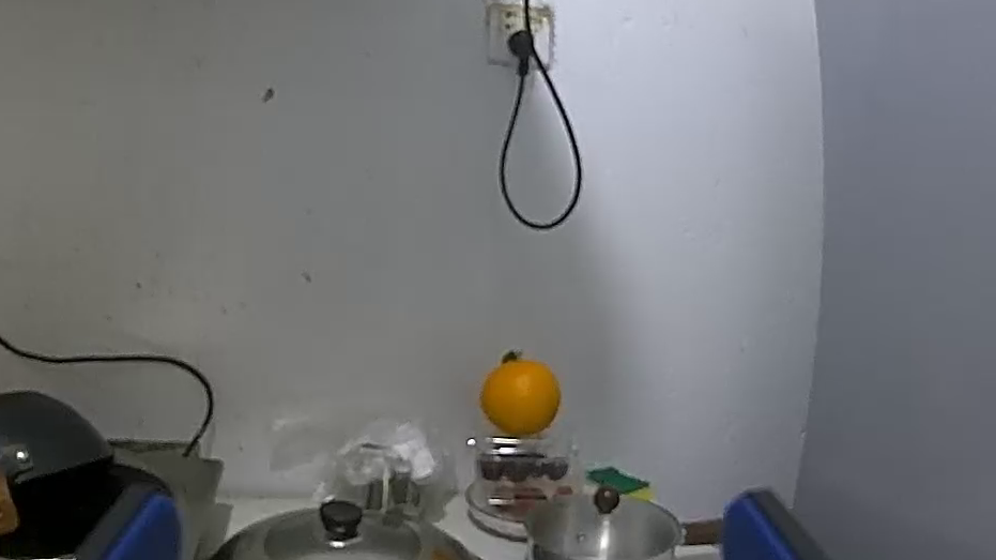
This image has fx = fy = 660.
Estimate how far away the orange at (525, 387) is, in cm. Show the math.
Real size ≈ 9.2 cm
Edges: (502, 433), (538, 362)
Apparent size = √((538 − 502)² + (433 − 362)²) = 80 px
Distance = focal length × real size / apparent size = 660 × 9.2 / 80 = 75.9 cm
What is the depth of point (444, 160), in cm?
85.2
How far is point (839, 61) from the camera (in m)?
0.68
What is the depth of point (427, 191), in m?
0.85
